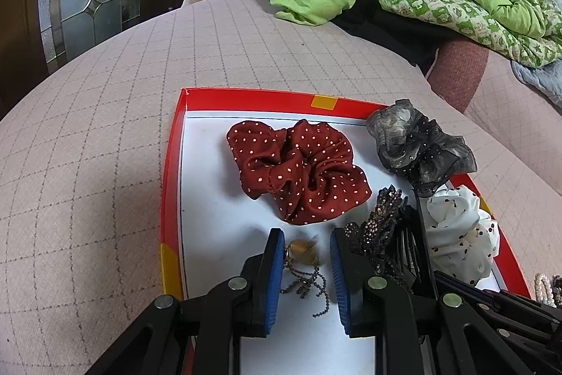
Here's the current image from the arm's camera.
Suppose the planner flips the frame vertically. Which side, left or right, holds the red-rimmed white tray at (172, 184)? Format: JSON
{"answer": "left"}
If only the left half of the picture were blacked out, would the red-rimmed white tray at (172, 184) be mostly blacked out too? Format: JSON
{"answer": "yes"}
